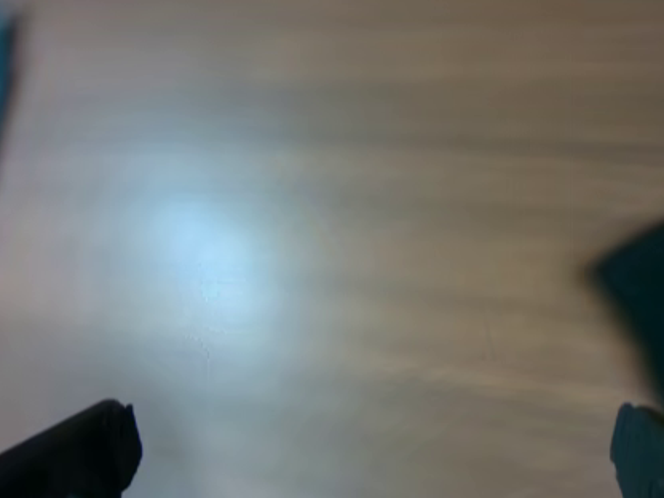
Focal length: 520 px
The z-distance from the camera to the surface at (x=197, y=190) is 15.8 inches.
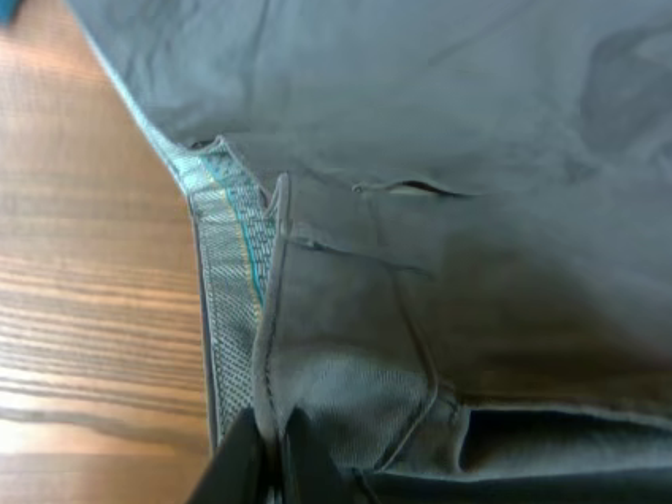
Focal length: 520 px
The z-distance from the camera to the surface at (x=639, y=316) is 15.9 inches.
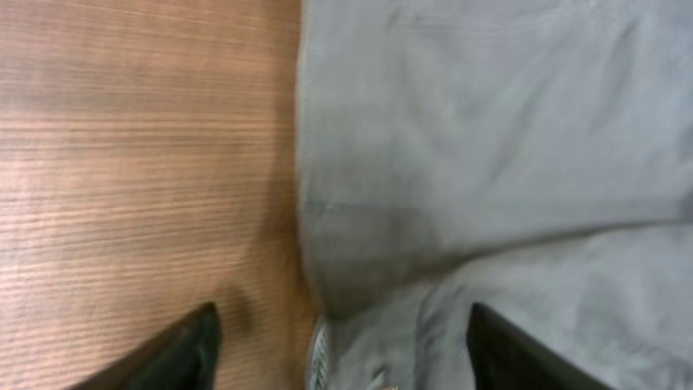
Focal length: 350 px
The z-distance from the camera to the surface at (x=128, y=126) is 4.1 inches.
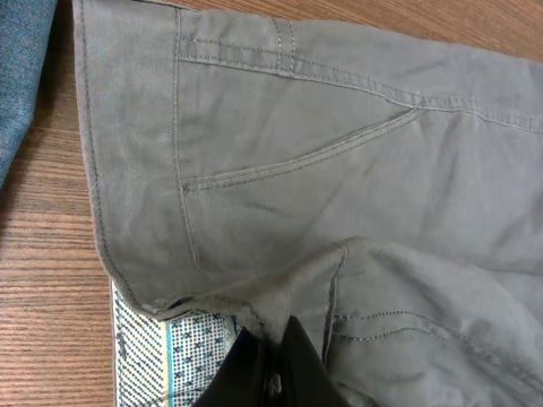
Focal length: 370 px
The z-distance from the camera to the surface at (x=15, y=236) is 5.4 inches.
